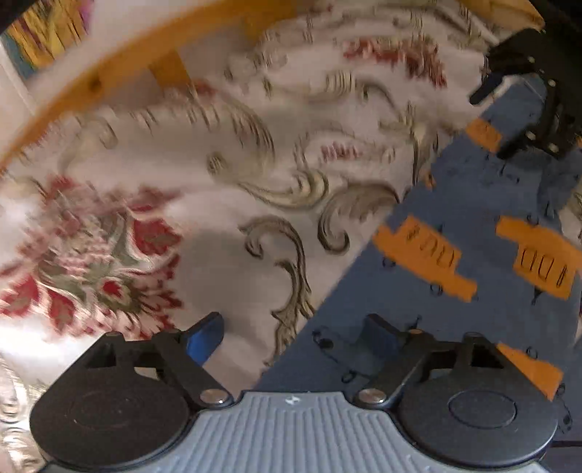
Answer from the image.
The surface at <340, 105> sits 21.1cm from the camera.
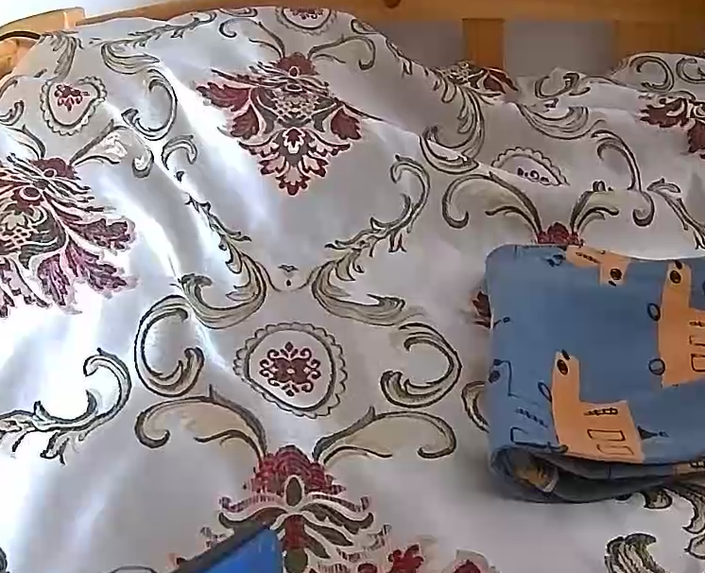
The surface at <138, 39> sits 62.5cm from the camera.
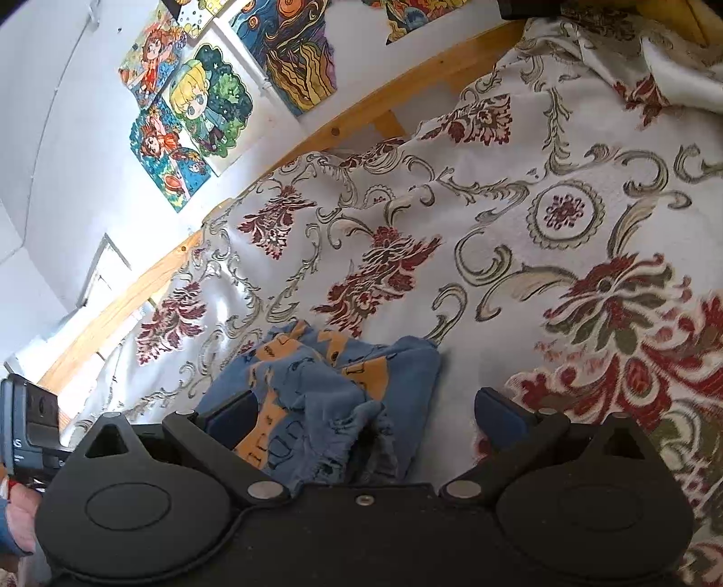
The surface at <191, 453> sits 6.3cm from the camera.
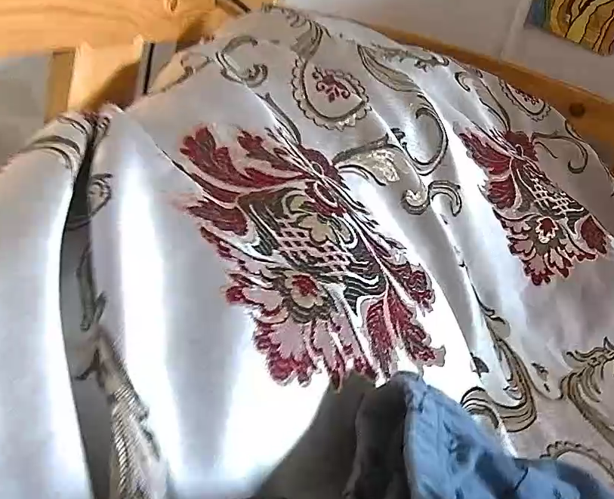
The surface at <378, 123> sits 38.4cm from the camera.
